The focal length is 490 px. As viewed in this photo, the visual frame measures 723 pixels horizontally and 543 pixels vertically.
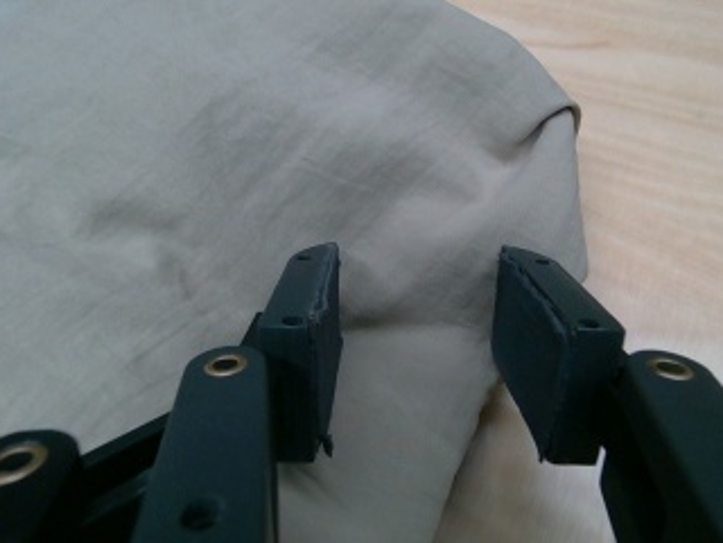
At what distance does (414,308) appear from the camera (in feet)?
0.344

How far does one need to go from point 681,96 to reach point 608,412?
0.130 meters

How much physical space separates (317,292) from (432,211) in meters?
0.045

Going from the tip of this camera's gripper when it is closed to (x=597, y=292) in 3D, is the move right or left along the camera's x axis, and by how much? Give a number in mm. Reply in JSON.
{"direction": "right", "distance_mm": 45}

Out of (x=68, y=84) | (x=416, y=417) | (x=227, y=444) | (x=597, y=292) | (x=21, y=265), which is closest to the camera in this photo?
(x=227, y=444)

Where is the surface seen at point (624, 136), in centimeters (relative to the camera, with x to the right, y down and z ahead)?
(8.0, -4.1, 14.6)

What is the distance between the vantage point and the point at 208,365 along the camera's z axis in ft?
0.233

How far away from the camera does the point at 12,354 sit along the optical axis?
4.89 inches

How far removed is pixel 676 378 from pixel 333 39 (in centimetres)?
12.6

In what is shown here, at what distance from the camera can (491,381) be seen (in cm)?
9.4

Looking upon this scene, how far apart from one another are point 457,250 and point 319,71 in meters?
0.072

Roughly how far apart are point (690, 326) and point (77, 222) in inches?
6.69

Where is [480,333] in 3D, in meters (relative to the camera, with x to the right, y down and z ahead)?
(0.024, 0.013, 0.100)

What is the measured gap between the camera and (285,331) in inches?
2.86

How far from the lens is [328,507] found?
0.288 feet

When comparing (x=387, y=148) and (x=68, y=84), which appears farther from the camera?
(x=68, y=84)

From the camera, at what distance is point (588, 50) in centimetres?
16.8

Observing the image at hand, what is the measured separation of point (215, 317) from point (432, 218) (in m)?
0.057

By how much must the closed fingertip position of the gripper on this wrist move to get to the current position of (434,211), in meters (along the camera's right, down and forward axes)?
(0.005, -0.021, 0.004)

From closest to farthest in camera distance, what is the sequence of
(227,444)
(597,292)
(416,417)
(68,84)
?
(227,444) → (416,417) → (597,292) → (68,84)

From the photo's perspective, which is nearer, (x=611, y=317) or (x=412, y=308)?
(x=611, y=317)

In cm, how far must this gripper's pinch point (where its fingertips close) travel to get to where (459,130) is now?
4.6

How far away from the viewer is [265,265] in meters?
0.124

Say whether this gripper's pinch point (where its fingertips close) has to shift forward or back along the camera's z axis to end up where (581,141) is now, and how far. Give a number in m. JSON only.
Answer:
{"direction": "forward", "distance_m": 0.035}

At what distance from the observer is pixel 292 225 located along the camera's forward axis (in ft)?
0.418

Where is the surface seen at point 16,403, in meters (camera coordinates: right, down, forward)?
(-0.078, 0.030, 0.113)

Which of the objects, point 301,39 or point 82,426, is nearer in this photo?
point 82,426
